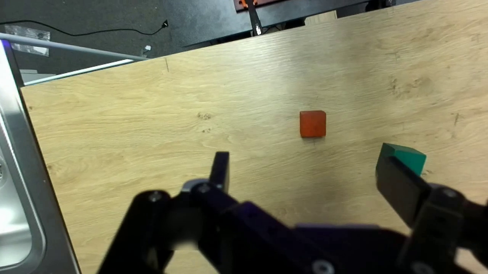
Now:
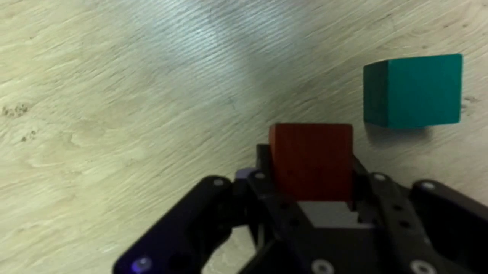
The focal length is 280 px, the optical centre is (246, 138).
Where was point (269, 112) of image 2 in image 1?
[331, 151]
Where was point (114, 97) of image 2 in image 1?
[256, 124]
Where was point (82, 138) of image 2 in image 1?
[233, 139]
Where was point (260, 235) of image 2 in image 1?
on the gripper
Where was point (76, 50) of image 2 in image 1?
[245, 96]
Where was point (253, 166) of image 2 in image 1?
[315, 174]
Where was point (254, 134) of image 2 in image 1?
[321, 160]
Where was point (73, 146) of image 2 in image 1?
[227, 141]
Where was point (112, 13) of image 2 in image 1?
[269, 84]
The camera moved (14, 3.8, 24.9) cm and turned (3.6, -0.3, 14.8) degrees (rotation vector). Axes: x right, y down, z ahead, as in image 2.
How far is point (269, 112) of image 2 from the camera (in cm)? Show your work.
Match in image 1: (331, 151)
Lens distortion: small
Corrected for the turn = (331, 151) rotated by (-3.6, 0.3, -14.8) degrees = (336, 146)
Parallax in x = 336 - 269 = 67 px
Pixels from centre = 336 - 246 = 90 px
Depth = (focal length * move right - pixels from centre * move ahead) / parallax = (280 * 14 - 90 * 24.9) / 67 = (3920 - 2241) / 67 = 1679 / 67 = 25.1 cm
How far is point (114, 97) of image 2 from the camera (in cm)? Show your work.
Match in image 1: (256, 124)
Lens distortion: small
Corrected for the turn = (256, 124) rotated by (-3.6, 0.3, -14.8) degrees = (256, 139)
Parallax in x = 256 - 114 = 142 px
Pixels from centre = 256 - 246 = 10 px
Depth = (focal length * move right - pixels from centre * move ahead) / parallax = (280 * 14 - 10 * 24.9) / 142 = (3920 - 249) / 142 = 3671 / 142 = 25.9 cm
